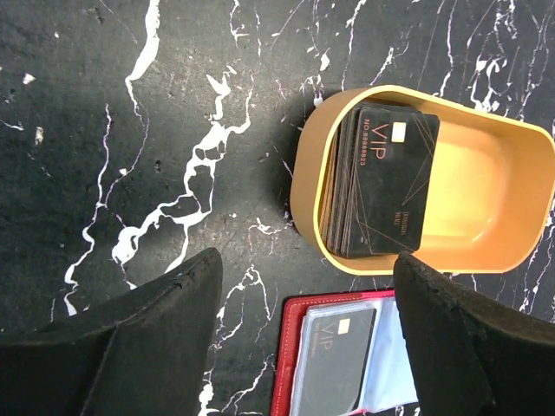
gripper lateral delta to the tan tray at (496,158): Right: 5.7 in
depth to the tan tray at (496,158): 11.3 in
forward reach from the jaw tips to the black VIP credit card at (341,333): 0.7 in
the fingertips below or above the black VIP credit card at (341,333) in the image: Above
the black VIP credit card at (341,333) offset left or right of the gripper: Right: 0.9 in
